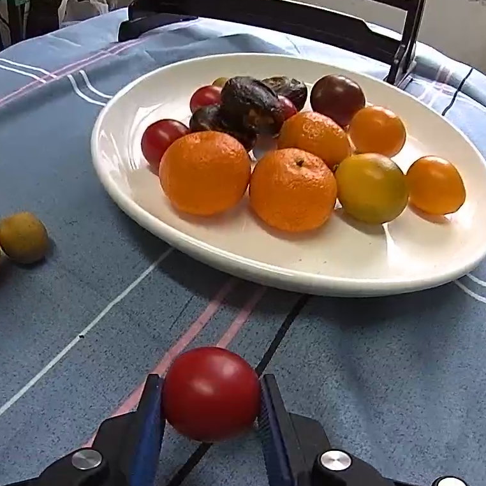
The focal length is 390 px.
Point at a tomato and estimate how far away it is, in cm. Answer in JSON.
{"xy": [211, 389], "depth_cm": 10.8}
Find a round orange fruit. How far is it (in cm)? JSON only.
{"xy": [314, 133], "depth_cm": 19.8}
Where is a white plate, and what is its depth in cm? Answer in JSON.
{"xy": [406, 254], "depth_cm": 18.6}
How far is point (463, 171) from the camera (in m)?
0.219
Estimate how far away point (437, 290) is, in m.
0.183
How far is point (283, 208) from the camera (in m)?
0.180
